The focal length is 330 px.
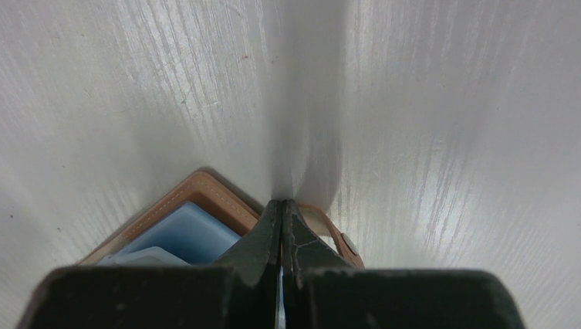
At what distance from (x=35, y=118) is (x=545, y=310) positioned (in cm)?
29.0

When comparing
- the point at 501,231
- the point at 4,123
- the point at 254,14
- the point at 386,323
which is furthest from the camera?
the point at 501,231

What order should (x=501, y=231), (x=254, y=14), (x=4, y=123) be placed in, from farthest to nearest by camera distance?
(x=501, y=231), (x=4, y=123), (x=254, y=14)

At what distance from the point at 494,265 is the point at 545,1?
0.134 metres

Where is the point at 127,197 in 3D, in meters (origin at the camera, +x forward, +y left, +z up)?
(0.142, 0.070, -0.014)

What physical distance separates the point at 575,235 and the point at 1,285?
1.000ft

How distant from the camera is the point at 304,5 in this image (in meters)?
0.097

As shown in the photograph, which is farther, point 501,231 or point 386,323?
point 501,231

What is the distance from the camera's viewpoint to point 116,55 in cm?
10.5

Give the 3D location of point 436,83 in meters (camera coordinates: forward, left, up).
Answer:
(0.114, -0.049, 0.027)

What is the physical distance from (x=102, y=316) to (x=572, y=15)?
0.137 meters

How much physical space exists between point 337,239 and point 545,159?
9.1cm

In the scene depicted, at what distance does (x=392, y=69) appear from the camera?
0.110 metres

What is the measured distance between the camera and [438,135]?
0.416ft

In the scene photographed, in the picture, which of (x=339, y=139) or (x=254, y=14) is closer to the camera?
(x=254, y=14)

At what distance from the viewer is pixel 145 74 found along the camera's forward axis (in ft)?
0.357

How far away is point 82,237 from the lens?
158mm

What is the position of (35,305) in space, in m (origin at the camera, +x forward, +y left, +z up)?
(0.031, 0.025, -0.014)

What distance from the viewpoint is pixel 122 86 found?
11.1cm

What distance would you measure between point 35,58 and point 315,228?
122mm

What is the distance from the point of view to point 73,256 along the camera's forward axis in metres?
0.167

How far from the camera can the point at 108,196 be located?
0.465 feet

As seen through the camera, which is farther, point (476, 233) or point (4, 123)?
point (476, 233)
